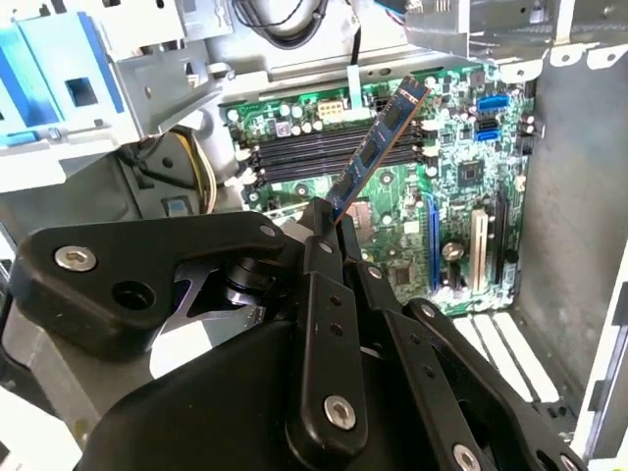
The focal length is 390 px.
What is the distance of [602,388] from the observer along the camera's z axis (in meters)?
0.24

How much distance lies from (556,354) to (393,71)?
0.910 ft

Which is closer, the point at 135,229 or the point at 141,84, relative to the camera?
the point at 135,229

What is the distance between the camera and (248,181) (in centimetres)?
32.2

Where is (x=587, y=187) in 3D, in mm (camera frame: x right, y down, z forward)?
(185, -32, 259)

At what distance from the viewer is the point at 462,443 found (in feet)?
0.22

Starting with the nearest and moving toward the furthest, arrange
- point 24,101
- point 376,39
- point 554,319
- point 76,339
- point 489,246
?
point 76,339 < point 24,101 < point 376,39 < point 554,319 < point 489,246

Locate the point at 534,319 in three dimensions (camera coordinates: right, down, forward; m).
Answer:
(0.210, 0.080, 0.366)

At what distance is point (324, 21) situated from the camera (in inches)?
11.47

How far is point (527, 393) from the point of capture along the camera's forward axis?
12.52 inches

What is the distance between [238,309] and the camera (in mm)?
108

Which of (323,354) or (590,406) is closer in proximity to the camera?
(323,354)

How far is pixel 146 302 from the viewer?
0.234 feet

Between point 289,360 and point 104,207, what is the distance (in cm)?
29.1

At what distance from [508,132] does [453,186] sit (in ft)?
0.20

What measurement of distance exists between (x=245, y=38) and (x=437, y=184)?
7.77 inches

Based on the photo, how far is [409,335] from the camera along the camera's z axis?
0.09 meters

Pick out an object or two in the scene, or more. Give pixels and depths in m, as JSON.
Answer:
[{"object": "ram", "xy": [378, 146], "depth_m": 0.145}]
